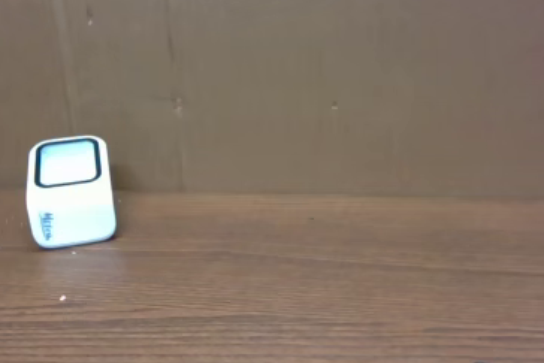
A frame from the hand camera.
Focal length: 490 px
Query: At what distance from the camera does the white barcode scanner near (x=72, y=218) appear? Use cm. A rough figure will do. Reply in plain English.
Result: From the viewpoint of this photo, the white barcode scanner near (x=72, y=218) is 51cm away.
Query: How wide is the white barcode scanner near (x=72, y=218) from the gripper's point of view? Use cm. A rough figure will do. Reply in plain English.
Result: A grasp on the white barcode scanner near (x=72, y=218) requires a jaw opening of about 9cm.
